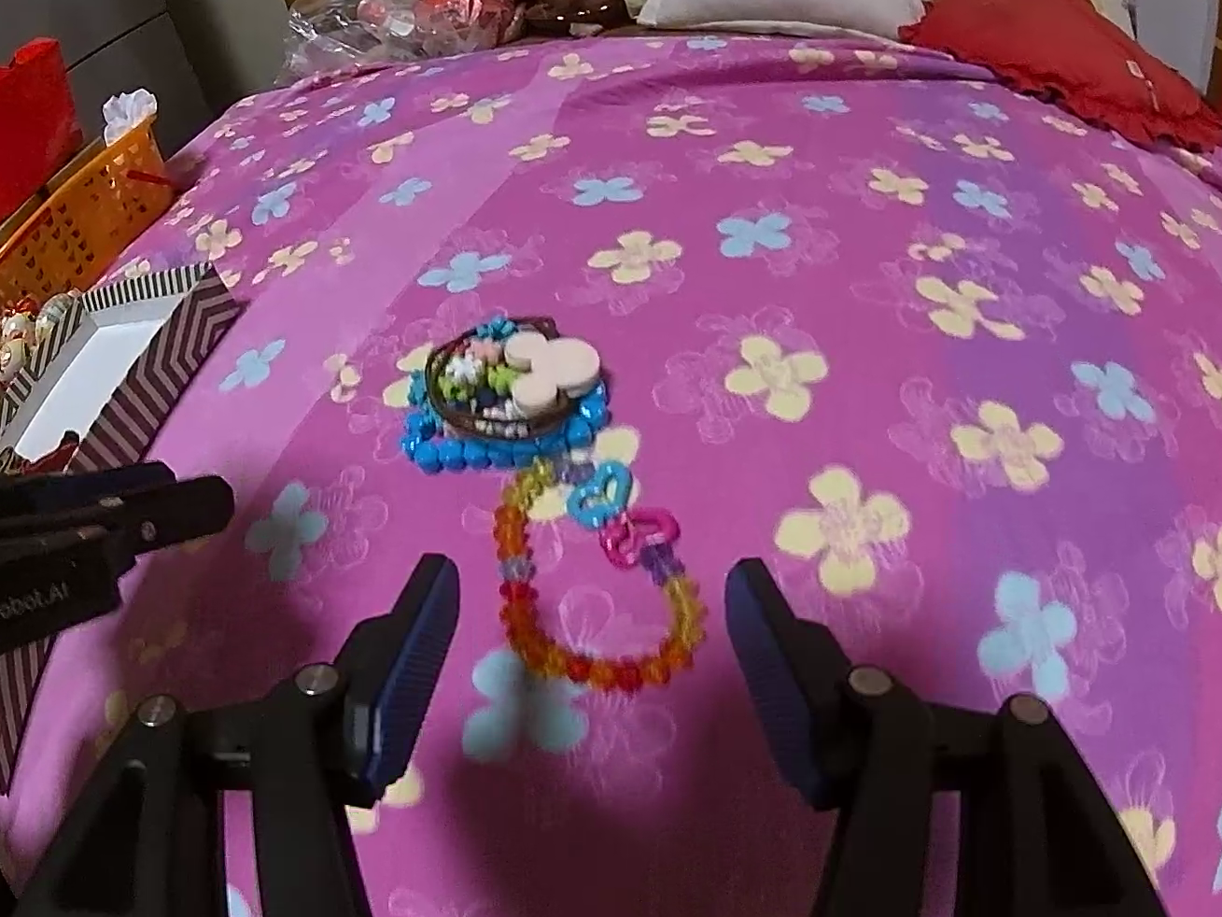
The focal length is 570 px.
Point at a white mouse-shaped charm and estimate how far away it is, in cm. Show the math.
Position in the image: (557, 365)
Edge pixels: (515, 379), (590, 345)
Size in pixels = √((590 - 515)² + (379 - 345)²) = 82 px
Actual size ≈ 2.9 cm
Distance = focal length · actual size / size in pixels = 570 · 2.9 / 82 = 20.2 cm
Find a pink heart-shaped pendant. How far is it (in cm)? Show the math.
Position in the image: (625, 533)
Edge pixels: (605, 553), (669, 512)
Size in pixels = √((669 - 605)² + (553 - 512)²) = 76 px
Actual size ≈ 2.2 cm
Distance = focal length · actual size / size in pixels = 570 · 2.2 / 76 = 16.5 cm
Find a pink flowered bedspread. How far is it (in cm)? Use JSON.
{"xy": [1019, 386], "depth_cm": 17.1}
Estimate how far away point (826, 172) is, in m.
0.283
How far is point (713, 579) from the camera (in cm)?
15.4
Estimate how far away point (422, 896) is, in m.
0.106
